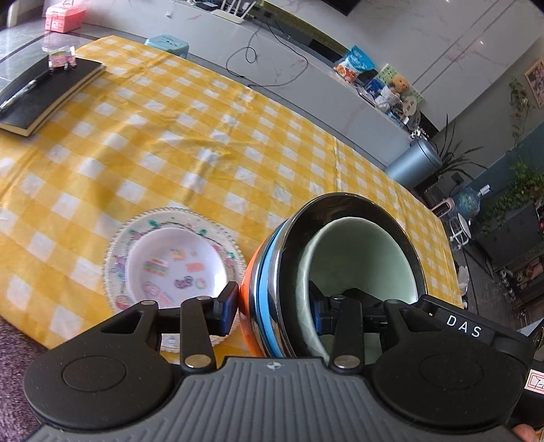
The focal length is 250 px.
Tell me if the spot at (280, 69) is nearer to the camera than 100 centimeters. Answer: No.
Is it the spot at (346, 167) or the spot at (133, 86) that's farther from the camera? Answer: spot at (346, 167)
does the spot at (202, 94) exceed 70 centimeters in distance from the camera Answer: No.
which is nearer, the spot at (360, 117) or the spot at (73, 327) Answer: spot at (73, 327)
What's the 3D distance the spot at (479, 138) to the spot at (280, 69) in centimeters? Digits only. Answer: 176.0
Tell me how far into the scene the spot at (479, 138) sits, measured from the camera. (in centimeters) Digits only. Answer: 153.4
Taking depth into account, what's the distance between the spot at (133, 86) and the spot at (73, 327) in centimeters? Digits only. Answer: 37.2
